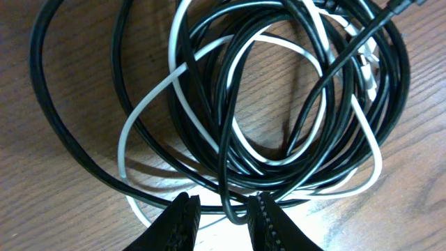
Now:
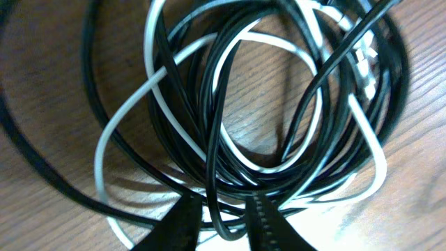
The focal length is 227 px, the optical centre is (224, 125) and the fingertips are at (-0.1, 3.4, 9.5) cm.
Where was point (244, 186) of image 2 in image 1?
[251, 175]
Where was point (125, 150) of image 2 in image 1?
[145, 137]
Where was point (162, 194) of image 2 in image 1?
[175, 180]
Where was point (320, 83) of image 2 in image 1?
[325, 84]
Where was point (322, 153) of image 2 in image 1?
[324, 148]
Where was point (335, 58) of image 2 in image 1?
[339, 62]
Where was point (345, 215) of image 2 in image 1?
[344, 210]
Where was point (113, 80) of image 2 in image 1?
[137, 73]
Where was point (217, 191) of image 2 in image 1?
[227, 179]
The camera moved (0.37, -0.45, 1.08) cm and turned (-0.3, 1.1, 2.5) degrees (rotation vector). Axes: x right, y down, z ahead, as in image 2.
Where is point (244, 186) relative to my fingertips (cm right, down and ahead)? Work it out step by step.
Match in image 1: (251, 175)
Lens distortion: small, but the point shifts too little to triangulate reliably
Depth by eye ≈ 11.9 cm
Right of the camera = (x − centre x) × depth / focal length = (244 − 224) × 11.9 / 227 = 1.0 cm
Down from the camera = (y − centre y) × depth / focal length = (186 − 125) × 11.9 / 227 = 3.2 cm
From the fingertips = (right, down, depth) − fingertips = (1.0, 3.2, 11.9) − (-0.1, 3.4, 9.5) = (1.1, -0.2, 2.4) cm
Between the fingers? no
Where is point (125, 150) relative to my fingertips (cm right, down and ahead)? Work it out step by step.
Match in image 1: (145, 137)
Lens distortion: small
With the camera's turn undone = (145, 137) rotated by (0.3, -1.1, -2.5) degrees = (141, 139)
Disparity in x = 141 − 125 = 16 px
Pixels from centre = 141 − 224 = -83 px
Depth = (focal length × move right − pixels from centre × move ahead) / disparity = (227 × 0.37 − (-83) × 1.08) / 16 = (83.99 − (-89.64)) / 16 = 173.63 / 16 = 10.9 cm
Right of the camera = (x − centre x) × depth / focal length = (125 − 224) × 10.9 / 227 = -4.8 cm
Down from the camera = (y − centre y) × depth / focal length = (150 − 125) × 10.9 / 227 = 1.2 cm
From the fingertips = (right, down, depth) − fingertips = (-4.8, 1.2, 10.9) − (-0.1, 3.4, 9.5) = (-4.7, -2.2, 1.4) cm
Between the fingers? no
